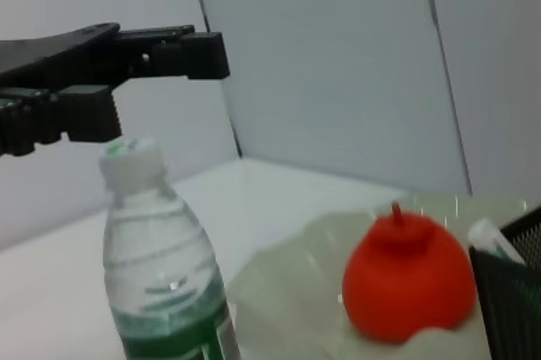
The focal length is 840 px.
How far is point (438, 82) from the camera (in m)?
0.735
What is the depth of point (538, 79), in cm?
64.5
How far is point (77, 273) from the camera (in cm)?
78.6
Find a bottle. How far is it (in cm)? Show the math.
Position in the image: (167, 299)
Edge pixels: (106, 284), (214, 257)
Apparent size = √((214 − 106)² + (284 − 257)²) = 111 px
Physical size ≈ 5.7 cm
Depth = focal length × physical size ÷ apparent size = 840 × 5.7 ÷ 111 = 43.1 cm
